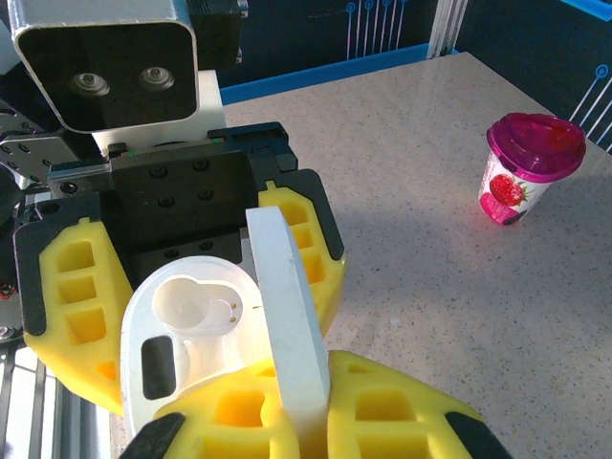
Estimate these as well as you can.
### Does the pink-lidded cup appear on the right-hand side relative to the gripper?
Yes.

### From the tips of the fingers, how far forward along the approach axis is the pink-lidded cup? Report lengths in millimeters.
~313 millimeters.

